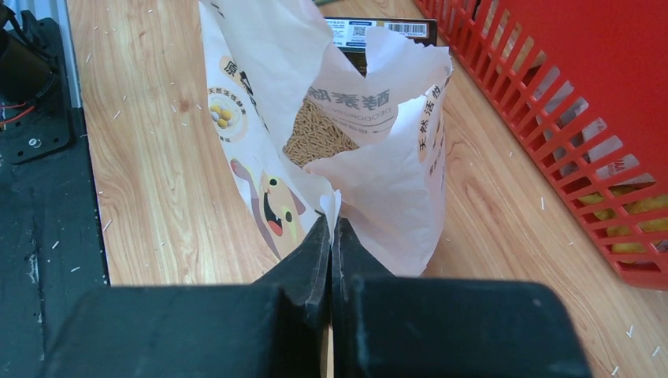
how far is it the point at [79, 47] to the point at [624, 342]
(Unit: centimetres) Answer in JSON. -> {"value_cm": 65.5}
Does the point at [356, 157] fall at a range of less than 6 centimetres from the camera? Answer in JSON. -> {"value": false}
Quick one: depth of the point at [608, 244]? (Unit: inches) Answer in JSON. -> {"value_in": 10.6}
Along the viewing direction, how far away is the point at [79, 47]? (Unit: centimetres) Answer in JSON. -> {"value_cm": 42.6}
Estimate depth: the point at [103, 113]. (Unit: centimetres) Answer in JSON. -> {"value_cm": 39.0}
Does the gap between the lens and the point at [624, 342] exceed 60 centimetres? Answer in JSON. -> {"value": false}
